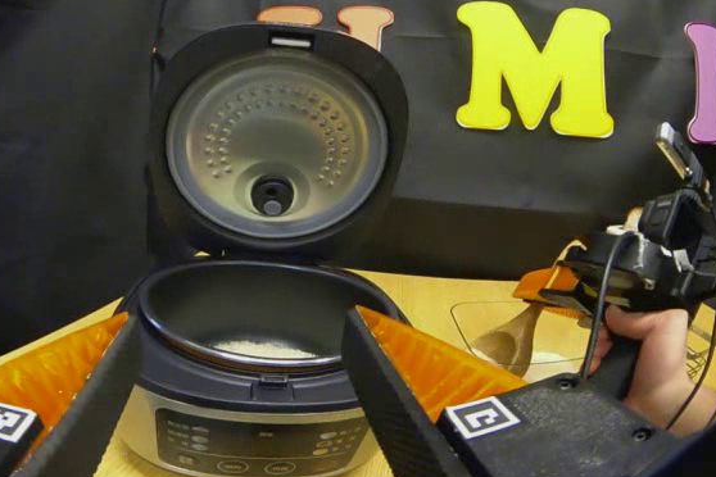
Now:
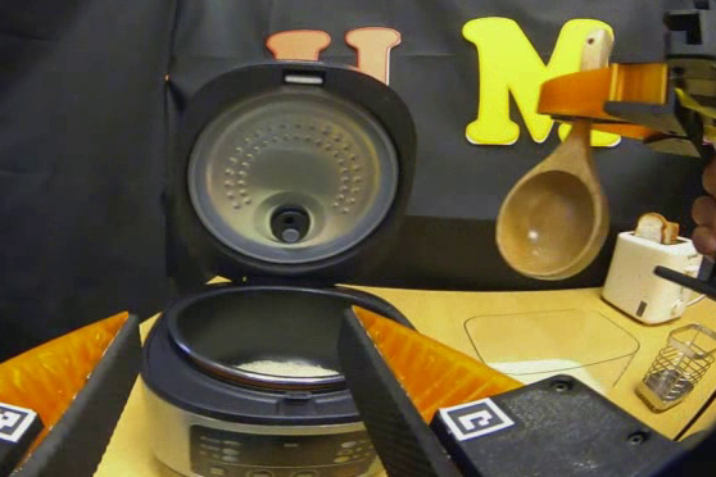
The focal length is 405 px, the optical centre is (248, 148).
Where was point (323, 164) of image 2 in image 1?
[309, 134]
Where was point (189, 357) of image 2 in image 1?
[161, 334]
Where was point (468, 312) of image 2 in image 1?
[454, 298]
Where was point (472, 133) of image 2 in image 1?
[463, 117]
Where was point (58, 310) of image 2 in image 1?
[36, 286]
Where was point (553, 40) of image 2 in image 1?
[549, 28]
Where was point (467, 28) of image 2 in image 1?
[462, 11]
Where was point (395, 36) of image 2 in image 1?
[388, 16]
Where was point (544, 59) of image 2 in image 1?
[539, 46]
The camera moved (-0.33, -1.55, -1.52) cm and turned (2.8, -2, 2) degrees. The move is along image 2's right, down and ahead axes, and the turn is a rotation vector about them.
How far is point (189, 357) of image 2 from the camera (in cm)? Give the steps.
Match in image 1: (161, 334)
Lens distortion: too large to triangulate
Estimated depth ≈ 23.7 cm
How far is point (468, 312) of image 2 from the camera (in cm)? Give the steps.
Match in image 1: (454, 298)
Lens distortion: too large to triangulate
Estimated depth ≈ 58.2 cm
